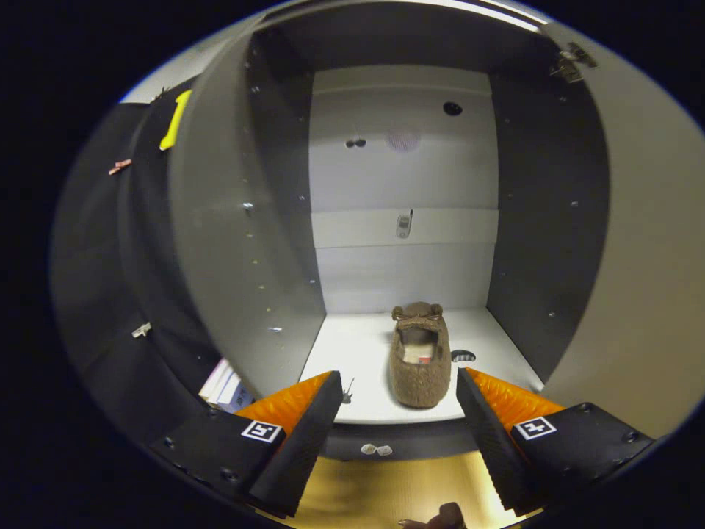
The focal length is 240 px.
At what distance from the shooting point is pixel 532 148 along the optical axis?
232 mm

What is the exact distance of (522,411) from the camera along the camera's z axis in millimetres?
67

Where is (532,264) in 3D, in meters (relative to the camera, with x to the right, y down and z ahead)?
(0.255, -0.002, 0.276)

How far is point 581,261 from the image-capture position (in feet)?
0.551

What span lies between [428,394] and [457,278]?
0.285 meters

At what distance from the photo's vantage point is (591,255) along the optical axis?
152mm

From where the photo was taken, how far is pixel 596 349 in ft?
0.407

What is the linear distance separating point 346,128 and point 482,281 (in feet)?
1.426

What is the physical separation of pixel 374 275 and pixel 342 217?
139 mm

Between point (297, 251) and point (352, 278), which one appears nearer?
point (297, 251)

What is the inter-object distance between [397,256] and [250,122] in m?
0.352

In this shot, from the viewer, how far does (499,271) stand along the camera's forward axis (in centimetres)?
38.6

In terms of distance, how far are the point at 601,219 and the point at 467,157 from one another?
0.288 metres

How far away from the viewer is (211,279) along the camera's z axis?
0.560 ft

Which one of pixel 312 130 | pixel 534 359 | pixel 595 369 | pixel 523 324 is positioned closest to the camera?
pixel 595 369

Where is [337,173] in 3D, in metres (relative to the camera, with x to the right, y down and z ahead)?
(-0.033, -0.186, 0.407)

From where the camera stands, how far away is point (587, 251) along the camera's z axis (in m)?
0.157

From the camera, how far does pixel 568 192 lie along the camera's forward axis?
0.180 meters

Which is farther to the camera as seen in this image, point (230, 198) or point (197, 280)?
point (230, 198)

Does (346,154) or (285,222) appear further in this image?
(346,154)

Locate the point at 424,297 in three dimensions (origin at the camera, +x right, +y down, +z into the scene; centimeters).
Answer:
(14.2, 7.6, 46.4)

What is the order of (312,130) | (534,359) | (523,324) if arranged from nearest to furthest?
(534,359) → (523,324) → (312,130)

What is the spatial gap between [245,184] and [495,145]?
1.374ft
